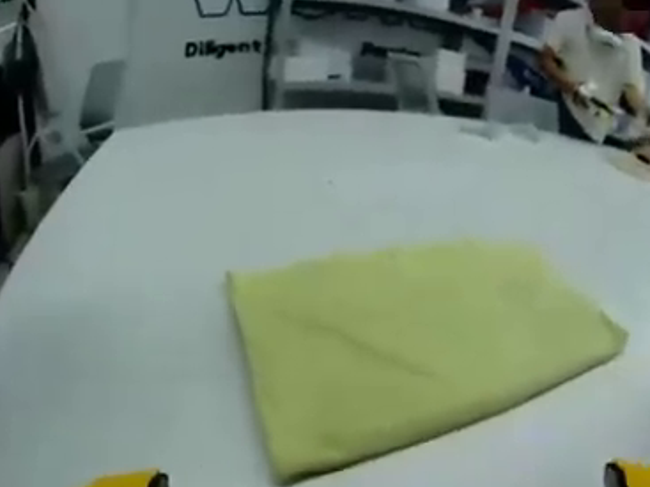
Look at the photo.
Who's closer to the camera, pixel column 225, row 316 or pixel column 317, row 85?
Pixel column 225, row 316.
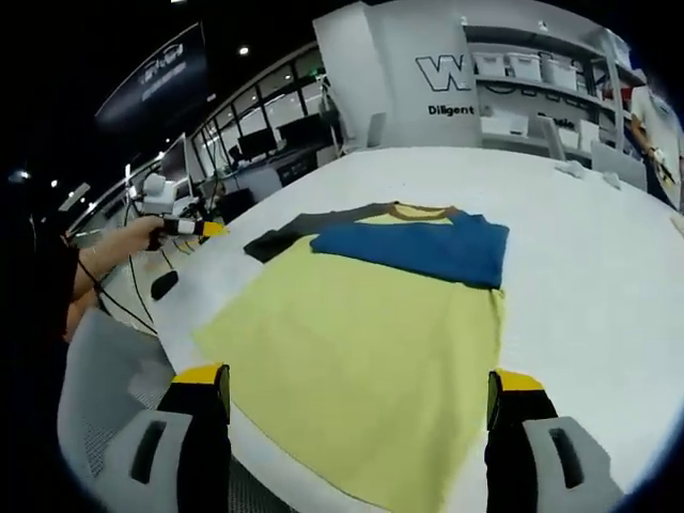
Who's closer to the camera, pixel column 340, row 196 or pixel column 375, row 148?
Pixel column 340, row 196.
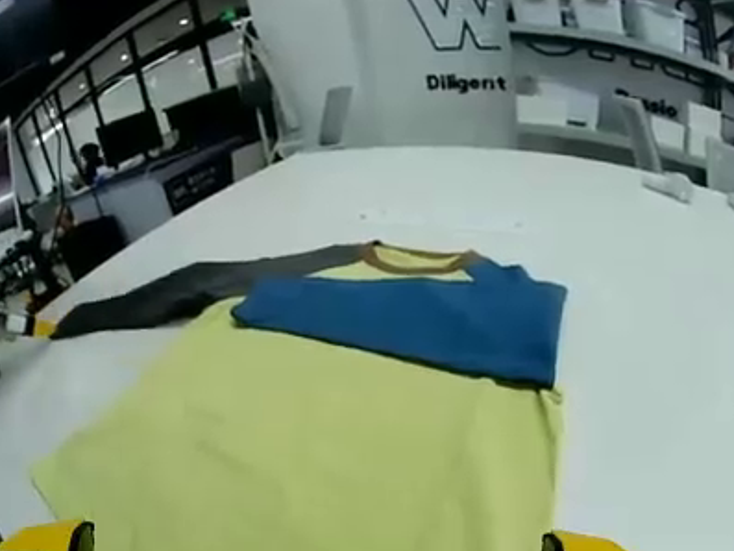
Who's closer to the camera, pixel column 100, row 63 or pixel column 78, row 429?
Pixel column 78, row 429.
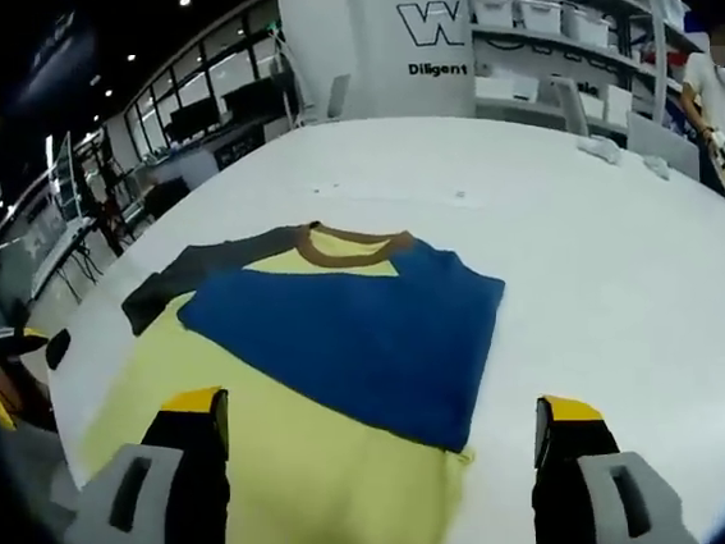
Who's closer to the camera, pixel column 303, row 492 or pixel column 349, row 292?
Pixel column 303, row 492.
